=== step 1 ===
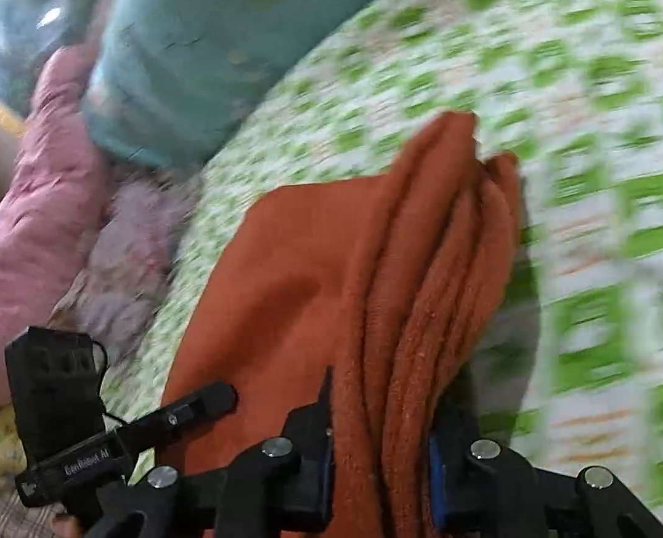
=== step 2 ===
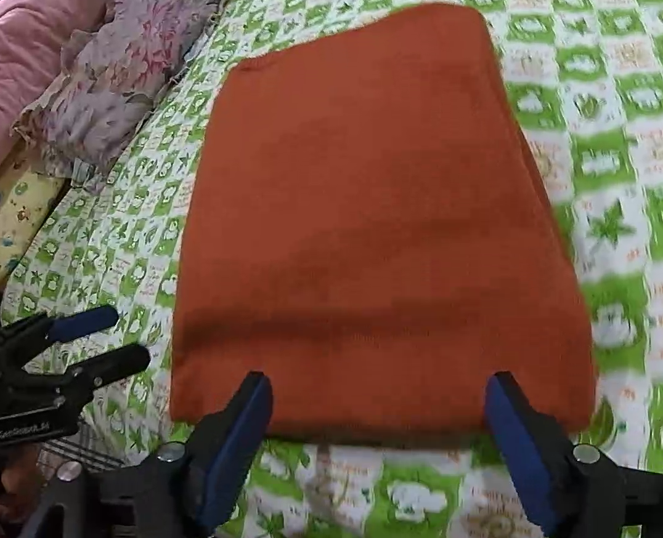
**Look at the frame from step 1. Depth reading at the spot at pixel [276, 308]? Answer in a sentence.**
Seen from the camera, the spot at pixel [276, 308] lies at a depth of 20.9 centimeters.

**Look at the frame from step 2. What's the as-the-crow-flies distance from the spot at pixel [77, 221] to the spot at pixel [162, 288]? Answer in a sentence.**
The 3D distance between the spot at pixel [77, 221] and the spot at pixel [162, 288] comes to 33.9 centimeters.

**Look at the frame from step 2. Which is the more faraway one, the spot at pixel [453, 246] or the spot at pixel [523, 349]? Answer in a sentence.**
Of the spot at pixel [453, 246] and the spot at pixel [523, 349], the one with the larger depth is the spot at pixel [453, 246].

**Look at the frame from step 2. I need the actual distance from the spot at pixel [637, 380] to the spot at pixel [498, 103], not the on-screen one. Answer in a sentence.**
The 3D distance between the spot at pixel [637, 380] and the spot at pixel [498, 103] comes to 15.4 centimeters.

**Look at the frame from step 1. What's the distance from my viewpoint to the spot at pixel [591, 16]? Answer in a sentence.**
Along the camera's viewing axis, the spot at pixel [591, 16] is 17.0 centimeters out.

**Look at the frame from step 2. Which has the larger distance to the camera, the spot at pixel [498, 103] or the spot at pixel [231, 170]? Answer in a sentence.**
Between the spot at pixel [498, 103] and the spot at pixel [231, 170], the one lying at greater depth is the spot at pixel [231, 170].

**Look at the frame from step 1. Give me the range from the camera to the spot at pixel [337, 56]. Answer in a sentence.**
In camera coordinates, the spot at pixel [337, 56] has a depth of 38.3 centimeters.

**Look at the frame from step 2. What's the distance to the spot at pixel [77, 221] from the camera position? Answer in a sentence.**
The depth of the spot at pixel [77, 221] is 51.4 centimeters.

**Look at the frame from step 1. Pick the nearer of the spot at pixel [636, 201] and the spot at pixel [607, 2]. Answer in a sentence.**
The nearer to the camera, of the spot at pixel [636, 201] and the spot at pixel [607, 2], is the spot at pixel [636, 201].

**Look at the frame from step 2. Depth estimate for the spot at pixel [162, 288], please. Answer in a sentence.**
The spot at pixel [162, 288] lies at roughly 32.2 centimeters from the camera.

